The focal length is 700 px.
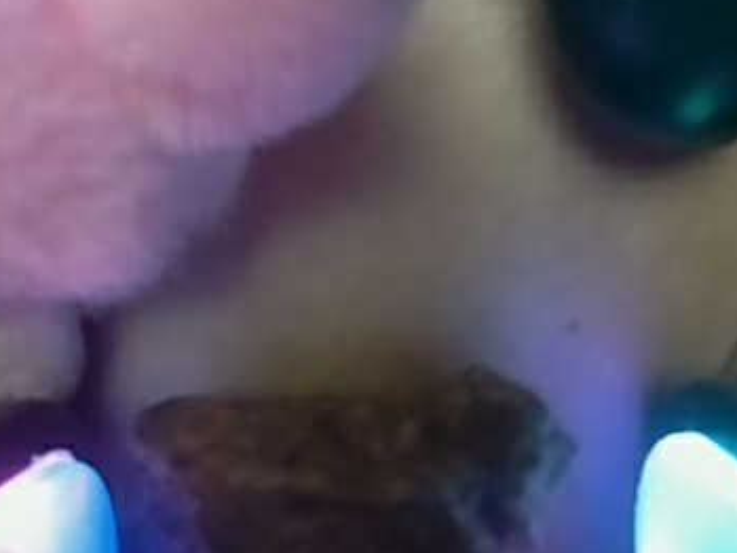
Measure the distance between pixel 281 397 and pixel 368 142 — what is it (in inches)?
0.99

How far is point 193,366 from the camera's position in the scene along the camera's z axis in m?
0.066

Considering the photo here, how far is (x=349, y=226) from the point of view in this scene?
6.3cm

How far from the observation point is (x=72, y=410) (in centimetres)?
6.7

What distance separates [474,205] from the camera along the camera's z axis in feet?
0.202

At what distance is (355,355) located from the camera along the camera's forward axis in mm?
65

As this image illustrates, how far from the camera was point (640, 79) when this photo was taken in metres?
0.044

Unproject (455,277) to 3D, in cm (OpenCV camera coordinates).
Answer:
(0.8, 0.0, 6.3)

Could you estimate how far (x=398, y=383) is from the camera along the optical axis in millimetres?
65

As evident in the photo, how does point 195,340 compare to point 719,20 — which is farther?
point 195,340

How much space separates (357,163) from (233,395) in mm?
25

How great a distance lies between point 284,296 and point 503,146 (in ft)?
0.078

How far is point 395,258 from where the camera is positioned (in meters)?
0.063

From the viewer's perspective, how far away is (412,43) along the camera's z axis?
59mm

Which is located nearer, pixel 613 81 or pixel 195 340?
pixel 613 81

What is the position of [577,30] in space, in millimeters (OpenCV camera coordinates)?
(14, -16, 45)

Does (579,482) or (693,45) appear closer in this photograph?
(693,45)

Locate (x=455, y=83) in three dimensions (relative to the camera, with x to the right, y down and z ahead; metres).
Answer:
(0.008, -0.017, 0.060)
